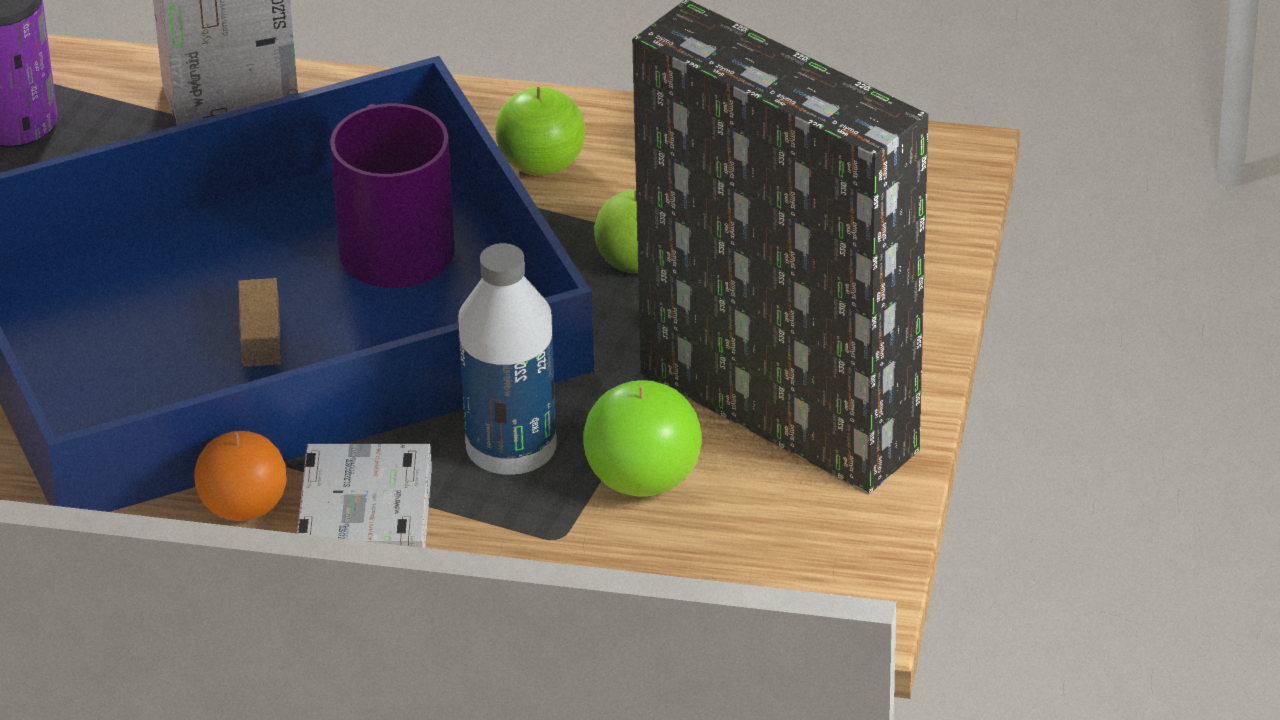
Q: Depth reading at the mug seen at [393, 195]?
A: 3.43 metres
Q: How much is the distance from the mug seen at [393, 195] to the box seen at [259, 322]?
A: 0.13 metres
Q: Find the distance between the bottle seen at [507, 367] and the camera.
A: 3.27 metres
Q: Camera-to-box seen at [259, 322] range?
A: 3.42 metres
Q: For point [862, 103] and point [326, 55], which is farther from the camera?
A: point [326, 55]
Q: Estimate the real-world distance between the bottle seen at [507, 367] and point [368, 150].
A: 0.30 metres
